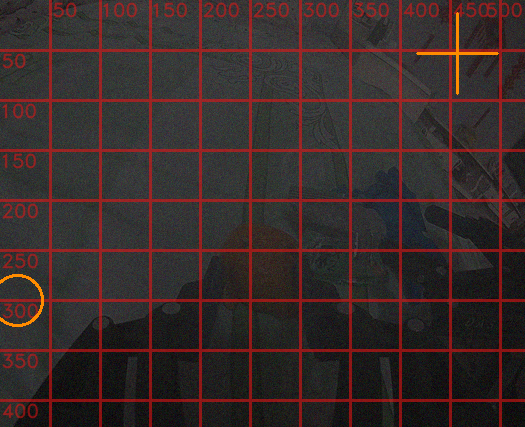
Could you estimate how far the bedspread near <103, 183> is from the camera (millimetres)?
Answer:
131
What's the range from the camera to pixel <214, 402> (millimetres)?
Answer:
89
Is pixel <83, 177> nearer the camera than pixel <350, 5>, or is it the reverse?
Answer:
pixel <83, 177>
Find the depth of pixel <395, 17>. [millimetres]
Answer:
1324
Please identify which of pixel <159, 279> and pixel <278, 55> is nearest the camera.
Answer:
pixel <159, 279>
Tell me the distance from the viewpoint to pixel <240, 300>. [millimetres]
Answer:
127
